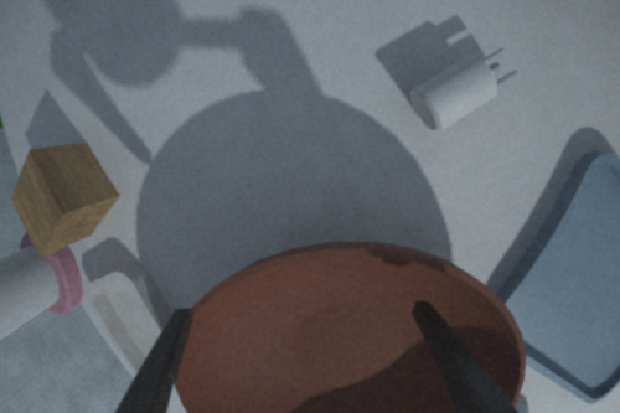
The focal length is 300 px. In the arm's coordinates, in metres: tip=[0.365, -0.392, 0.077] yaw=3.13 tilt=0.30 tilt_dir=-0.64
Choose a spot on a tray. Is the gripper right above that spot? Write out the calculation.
Tray: at (127, 311)
Spot straight below the gripper: (317, 275)
Offset right in the picture ~ -0.156 m
Offset up in the picture ~ -0.059 m
Picture right, in the arm's axes = (cos(yaw), sin(yaw)) = (cos(3.13), sin(3.13)) = (-1.000, 0.012)
Picture up, in the arm's axes = (-sin(yaw), cos(yaw)) = (-0.012, -1.000)
Move = offset right * picture right + offset up * picture up = -0.156 * (-1.000, 0.012) + (-0.059) * (-0.012, -1.000) = (0.157, 0.057) m
New position = tip + move = (0.365, -0.392) + (0.157, 0.057) = (0.522, -0.335) m
Length of the move = sqrt(0.157**2 + 0.057**2) = 0.167 m
Lined up (within 0.02 m)? 0.167 >= 0.02, so no
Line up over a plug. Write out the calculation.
Plug: at (456, 91)
Spot straight below the gripper: (317, 275)
Offset right in the picture ~ 0.063 m
Offset up in the picture ~ 0.097 m
Picture right, in the arm's axes = (cos(yaw), sin(yaw)) = (cos(3.13), sin(3.13)) = (-1.000, 0.012)
Picture up, in the arm's axes = (-sin(yaw), cos(yaw)) = (-0.012, -1.000)
Move = offset right * picture right + offset up * picture up = 0.063 * (-1.000, 0.012) + 0.097 * (-0.012, -1.000) = (-0.064, -0.096) m
New position = tip + move = (0.365, -0.392) + (-0.064, -0.096) = (0.301, -0.488) m
Length of the move = sqrt((-0.064)**2 + (-0.096)**2) = 0.115 m
Lined up to begin with (within 0.02 m)? 0.115 >= 0.02, so no
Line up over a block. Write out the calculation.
Block: at (62, 195)
Spot straight below the gripper: (317, 275)
Offset right in the picture ~ -0.149 m
Offset up in the picture ~ 0.049 m
Picture right, in the arm's axes = (cos(yaw), sin(yaw)) = (cos(3.13), sin(3.13)) = (-1.000, 0.012)
Picture up, in the arm's axes = (-sin(yaw), cos(yaw)) = (-0.012, -1.000)
Move = offset right * picture right + offset up * picture up = -0.149 * (-1.000, 0.012) + 0.049 * (-0.012, -1.000) = (0.148, -0.051) m
New position = tip + move = (0.365, -0.392) + (0.148, -0.051) = (0.513, -0.443) m
Length of the move = sqrt(0.148**2 + (-0.051)**2) = 0.157 m
Lined up to begin with (within 0.02 m)? 0.157 >= 0.02, so no
